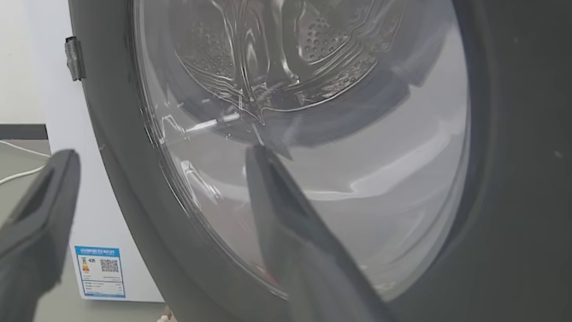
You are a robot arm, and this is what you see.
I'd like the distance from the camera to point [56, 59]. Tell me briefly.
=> Point [56, 59] has a depth from the camera of 42.5cm.
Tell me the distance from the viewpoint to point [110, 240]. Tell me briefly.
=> Relative to the camera, point [110, 240] sits at a depth of 58.1cm.
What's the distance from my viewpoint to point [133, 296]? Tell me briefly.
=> In camera coordinates, point [133, 296] has a depth of 65.2cm.
